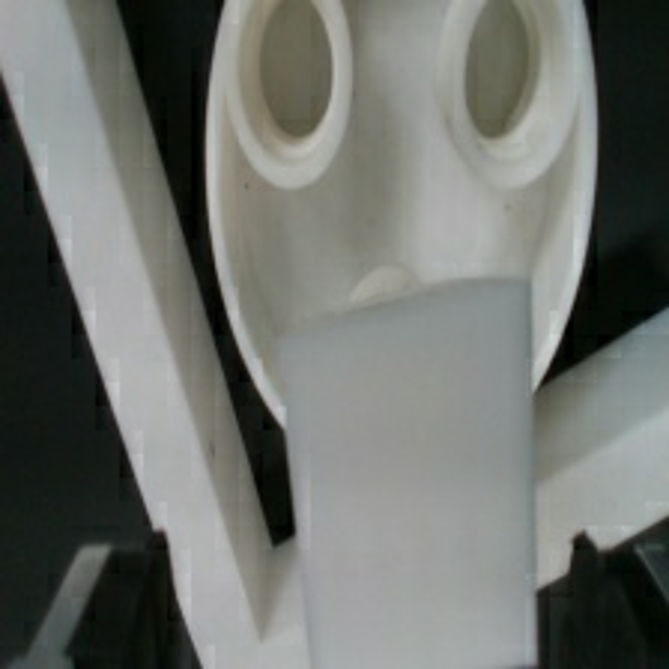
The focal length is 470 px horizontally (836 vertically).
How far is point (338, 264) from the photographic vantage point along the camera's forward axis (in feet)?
0.50

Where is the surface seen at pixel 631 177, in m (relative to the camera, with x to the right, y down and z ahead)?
(0.094, -0.027, 0.152)

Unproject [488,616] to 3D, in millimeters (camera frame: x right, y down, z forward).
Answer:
(23, 25, 74)

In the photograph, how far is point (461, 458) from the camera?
6.9cm

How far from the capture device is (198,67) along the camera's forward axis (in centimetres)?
14.6

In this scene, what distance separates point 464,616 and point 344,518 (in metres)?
0.02

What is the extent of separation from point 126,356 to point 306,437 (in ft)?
0.29

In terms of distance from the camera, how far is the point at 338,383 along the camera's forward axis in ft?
0.22

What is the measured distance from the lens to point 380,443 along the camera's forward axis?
0.07 metres

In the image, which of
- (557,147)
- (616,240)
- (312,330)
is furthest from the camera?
(616,240)

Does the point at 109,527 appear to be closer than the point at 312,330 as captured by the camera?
No

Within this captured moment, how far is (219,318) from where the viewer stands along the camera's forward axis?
0.530ft

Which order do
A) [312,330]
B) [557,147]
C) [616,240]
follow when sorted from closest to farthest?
1. [312,330]
2. [557,147]
3. [616,240]

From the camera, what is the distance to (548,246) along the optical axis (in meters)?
0.14

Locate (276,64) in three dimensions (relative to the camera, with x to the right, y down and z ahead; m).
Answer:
(-0.019, -0.045, 0.142)

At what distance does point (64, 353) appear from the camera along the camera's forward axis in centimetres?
16.3

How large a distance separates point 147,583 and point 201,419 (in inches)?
2.82

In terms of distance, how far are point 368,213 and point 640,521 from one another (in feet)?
0.32

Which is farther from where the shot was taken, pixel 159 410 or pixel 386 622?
pixel 159 410

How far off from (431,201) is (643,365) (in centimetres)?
7.2

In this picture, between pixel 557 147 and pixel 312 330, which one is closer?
pixel 312 330

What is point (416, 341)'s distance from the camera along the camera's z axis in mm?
67

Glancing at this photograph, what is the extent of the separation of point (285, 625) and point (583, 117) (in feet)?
0.39
